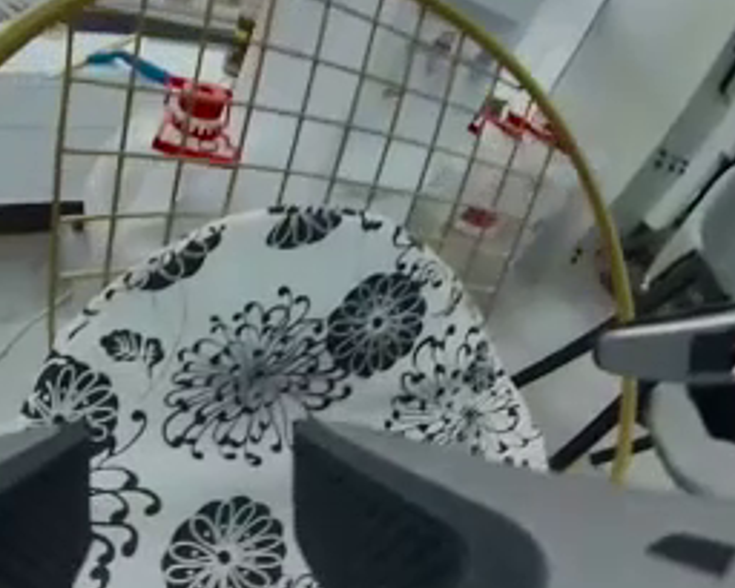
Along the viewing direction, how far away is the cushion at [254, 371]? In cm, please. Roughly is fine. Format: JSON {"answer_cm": 28}
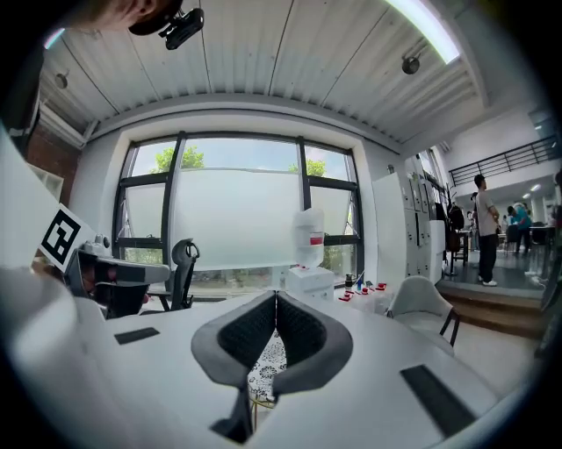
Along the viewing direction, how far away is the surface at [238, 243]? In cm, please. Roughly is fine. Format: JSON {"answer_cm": 150}
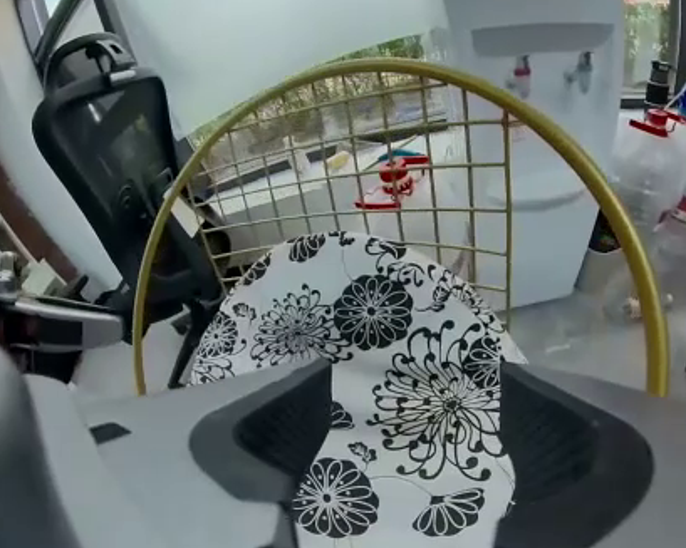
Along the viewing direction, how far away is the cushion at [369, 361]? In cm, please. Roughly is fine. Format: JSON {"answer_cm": 27}
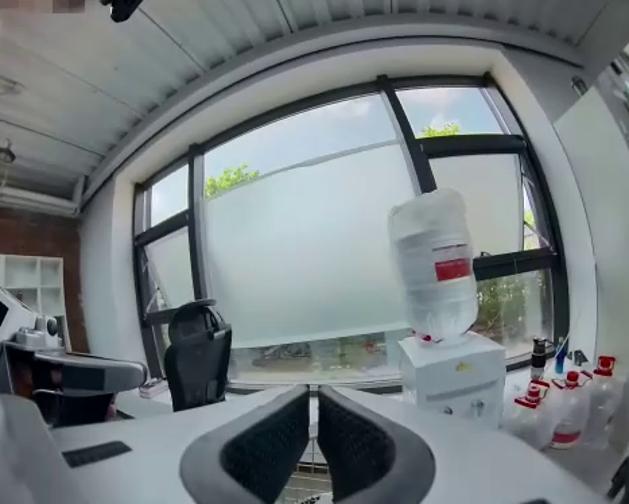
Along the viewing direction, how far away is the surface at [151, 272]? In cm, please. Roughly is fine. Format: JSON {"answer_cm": 172}
